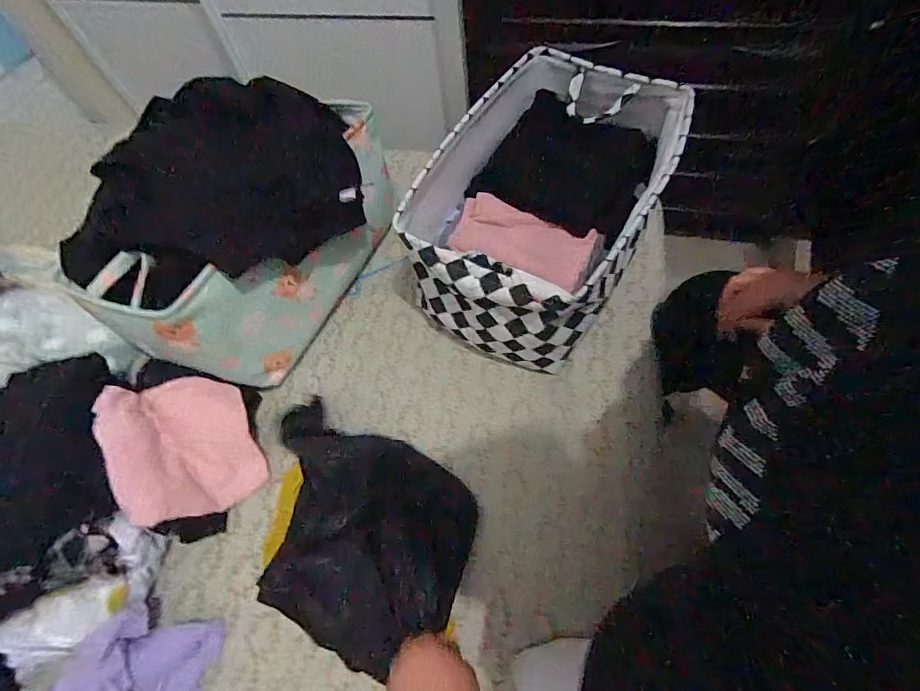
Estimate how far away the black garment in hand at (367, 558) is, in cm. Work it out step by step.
Edge pixels: (280, 431), (476, 533)
Real size ≈ 29.4 cm
Size in pixels = √((476 - 280)² + (533 - 431)²) = 221 px
Focal length ≈ 440 px
Distance from the camera = focal length × real size / size in pixels = 440 × 29.4 / 221 = 58.5 cm
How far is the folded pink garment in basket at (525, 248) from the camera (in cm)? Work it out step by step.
Edge pixels: (460, 215), (594, 265)
Real size ≈ 25.0 cm
Size in pixels = √((594 - 460)² + (265 - 215)²) = 143 px
Distance from the camera = focal length × real size / size in pixels = 440 × 25.0 / 143 = 76.9 cm
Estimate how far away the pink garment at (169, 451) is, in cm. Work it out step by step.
Edge pixels: (105, 475), (258, 443)
Real size ≈ 22.3 cm
Size in pixels = √((258 - 105)² + (475 - 443)²) = 156 px
Distance from the camera = focal length × real size / size in pixels = 440 × 22.3 / 156 = 62.9 cm
